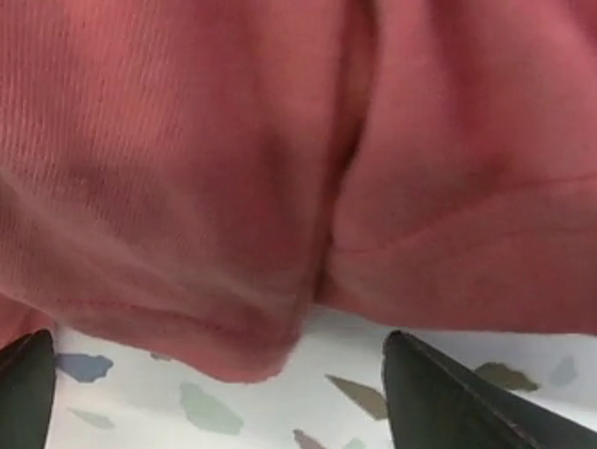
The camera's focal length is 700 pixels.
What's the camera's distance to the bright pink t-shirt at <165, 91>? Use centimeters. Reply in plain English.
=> Maybe 8 centimetres.
